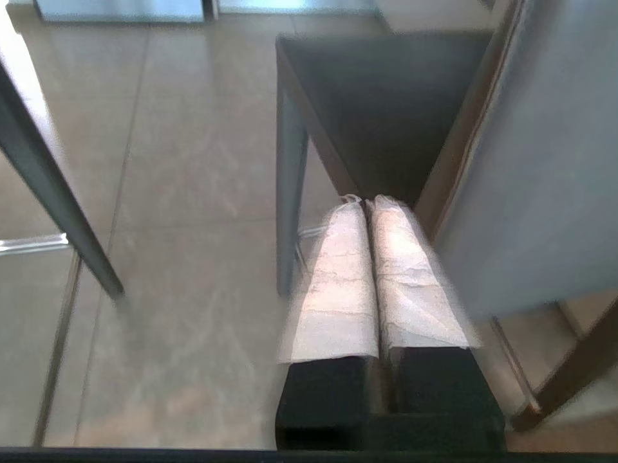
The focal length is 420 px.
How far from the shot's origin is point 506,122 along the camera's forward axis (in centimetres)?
17.4

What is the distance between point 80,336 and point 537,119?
896 millimetres

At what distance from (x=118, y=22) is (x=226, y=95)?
2.284ft

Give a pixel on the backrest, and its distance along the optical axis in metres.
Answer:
(591,161), 0.198 metres

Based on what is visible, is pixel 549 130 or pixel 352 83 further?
pixel 352 83

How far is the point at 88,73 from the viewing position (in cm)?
147.2

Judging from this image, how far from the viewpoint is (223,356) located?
0.82 m

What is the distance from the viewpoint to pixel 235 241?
3.357 ft

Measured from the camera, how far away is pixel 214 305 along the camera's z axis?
0.90m

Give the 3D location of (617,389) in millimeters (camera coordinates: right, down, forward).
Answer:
(647, 332, 828)

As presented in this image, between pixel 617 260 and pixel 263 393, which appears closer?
pixel 617 260

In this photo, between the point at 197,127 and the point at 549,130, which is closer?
the point at 549,130

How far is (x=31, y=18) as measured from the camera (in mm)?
1698

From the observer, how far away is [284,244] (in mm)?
781

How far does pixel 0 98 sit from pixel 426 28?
1260mm

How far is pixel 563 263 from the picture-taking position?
272 millimetres

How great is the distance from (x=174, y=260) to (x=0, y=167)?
1.904 feet

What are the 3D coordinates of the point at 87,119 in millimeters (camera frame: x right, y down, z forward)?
(-671, -340, 1298)
